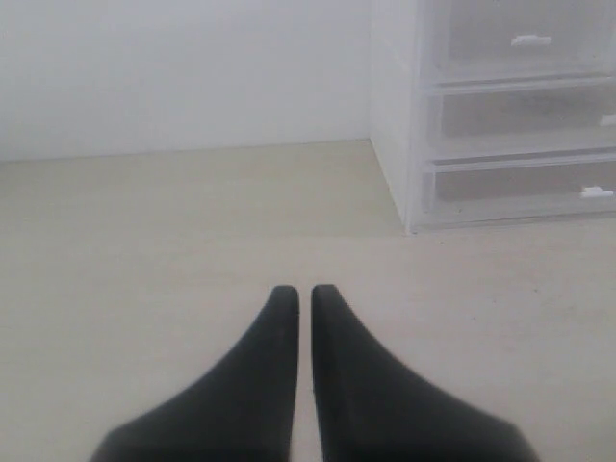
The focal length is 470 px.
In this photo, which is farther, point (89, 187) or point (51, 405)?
point (89, 187)

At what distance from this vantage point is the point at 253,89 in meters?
0.642

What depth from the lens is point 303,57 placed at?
24.44 inches

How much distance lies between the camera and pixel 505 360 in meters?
0.335

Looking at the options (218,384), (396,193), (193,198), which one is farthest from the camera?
(193,198)

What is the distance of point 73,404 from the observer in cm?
32.7

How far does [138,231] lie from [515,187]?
39.0cm

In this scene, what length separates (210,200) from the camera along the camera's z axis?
56.1cm

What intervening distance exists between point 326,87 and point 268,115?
91 mm

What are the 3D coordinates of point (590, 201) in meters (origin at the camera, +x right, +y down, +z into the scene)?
(0.277, -0.008, 0.467)

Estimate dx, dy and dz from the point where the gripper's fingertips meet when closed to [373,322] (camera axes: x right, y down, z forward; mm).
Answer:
(52, 57, 254)

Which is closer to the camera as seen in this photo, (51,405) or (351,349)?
(351,349)

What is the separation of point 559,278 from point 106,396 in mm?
367

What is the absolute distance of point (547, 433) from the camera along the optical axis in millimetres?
287

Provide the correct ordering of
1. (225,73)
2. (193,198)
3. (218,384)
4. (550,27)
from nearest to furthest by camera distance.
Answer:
(218,384)
(550,27)
(193,198)
(225,73)

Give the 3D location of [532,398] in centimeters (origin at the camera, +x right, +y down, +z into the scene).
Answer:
(14.5, 12.1, 30.7)

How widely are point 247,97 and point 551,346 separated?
1.546 feet

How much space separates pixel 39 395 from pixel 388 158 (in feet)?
1.299

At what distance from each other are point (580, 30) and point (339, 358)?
41.2 cm

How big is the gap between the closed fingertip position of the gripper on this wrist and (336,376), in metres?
0.047

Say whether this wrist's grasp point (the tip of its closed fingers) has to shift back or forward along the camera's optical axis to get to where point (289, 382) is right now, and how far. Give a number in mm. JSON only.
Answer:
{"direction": "back", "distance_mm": 43}

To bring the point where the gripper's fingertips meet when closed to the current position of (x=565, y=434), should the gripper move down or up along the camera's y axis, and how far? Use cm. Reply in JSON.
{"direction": "down", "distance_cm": 10.2}

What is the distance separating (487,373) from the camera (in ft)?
1.068

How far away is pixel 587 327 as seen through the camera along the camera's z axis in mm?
356

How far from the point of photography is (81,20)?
0.593 meters

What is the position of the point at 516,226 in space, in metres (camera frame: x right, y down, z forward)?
(0.209, 0.017, 0.474)

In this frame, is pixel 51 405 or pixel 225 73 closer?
pixel 51 405
